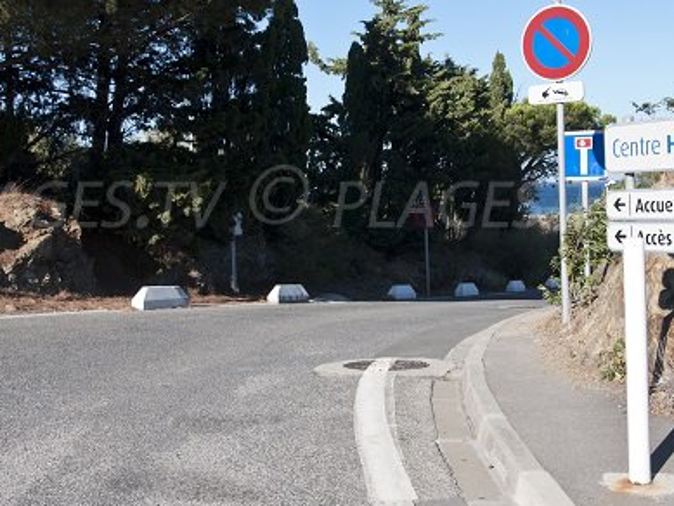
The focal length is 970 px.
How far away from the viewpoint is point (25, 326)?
39.1 ft

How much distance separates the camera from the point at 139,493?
521cm

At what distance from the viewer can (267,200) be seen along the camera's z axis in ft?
81.3

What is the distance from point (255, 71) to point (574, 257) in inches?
608

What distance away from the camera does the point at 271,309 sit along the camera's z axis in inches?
625

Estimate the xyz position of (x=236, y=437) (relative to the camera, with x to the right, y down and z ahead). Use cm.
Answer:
(-67, 123, 645)

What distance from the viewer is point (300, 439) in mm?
6418

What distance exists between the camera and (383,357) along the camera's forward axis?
32.9 ft

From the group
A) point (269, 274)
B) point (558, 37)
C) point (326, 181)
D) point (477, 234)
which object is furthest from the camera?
point (477, 234)

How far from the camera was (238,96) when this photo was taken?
23.8 m

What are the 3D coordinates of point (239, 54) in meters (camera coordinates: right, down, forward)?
(-2.37, -4.85, 23.52)

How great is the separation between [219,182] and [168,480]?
16442mm

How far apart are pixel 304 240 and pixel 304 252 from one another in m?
0.39

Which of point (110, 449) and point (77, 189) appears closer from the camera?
point (110, 449)

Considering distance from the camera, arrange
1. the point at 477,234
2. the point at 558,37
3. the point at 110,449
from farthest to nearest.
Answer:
1. the point at 477,234
2. the point at 558,37
3. the point at 110,449

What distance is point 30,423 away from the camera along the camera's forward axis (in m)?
6.73

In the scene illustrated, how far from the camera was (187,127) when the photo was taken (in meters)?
22.3

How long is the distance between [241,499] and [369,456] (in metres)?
1.11

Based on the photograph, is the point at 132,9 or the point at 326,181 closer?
the point at 132,9

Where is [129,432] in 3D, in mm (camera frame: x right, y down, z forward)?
(-1406, 1212, 6549)

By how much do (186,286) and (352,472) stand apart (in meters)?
17.6

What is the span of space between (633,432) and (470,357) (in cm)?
441

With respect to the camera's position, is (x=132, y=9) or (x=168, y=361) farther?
(x=132, y=9)
